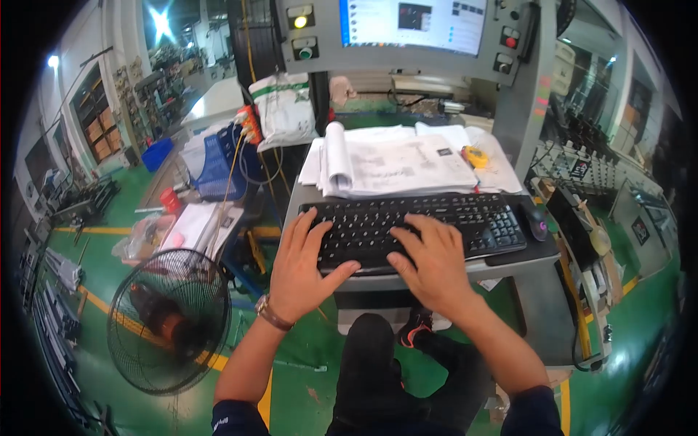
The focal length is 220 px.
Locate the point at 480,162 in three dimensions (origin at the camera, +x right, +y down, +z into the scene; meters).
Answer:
(0.327, -0.150, 0.504)

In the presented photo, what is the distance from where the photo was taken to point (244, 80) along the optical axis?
24.87 inches

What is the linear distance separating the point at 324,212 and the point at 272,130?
43.7cm

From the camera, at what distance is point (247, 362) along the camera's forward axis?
271mm

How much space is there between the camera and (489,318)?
0.26 meters

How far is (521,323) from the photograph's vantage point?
105.5 cm

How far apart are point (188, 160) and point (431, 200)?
99.2 cm

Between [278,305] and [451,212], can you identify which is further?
[451,212]

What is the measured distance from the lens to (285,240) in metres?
0.34

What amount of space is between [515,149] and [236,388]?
0.90 meters

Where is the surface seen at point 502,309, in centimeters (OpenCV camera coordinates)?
(97.0, 59.1, 115.5)

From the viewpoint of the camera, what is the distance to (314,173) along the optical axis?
19.39 inches

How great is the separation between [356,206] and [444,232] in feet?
0.55

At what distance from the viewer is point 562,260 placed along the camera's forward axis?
2.436ft

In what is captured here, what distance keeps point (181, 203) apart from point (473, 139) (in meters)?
1.24

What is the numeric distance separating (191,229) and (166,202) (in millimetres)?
230

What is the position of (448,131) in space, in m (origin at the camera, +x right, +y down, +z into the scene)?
(0.290, -0.275, 0.614)

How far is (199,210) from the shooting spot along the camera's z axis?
2.594 ft

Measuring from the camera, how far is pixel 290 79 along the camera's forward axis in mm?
641
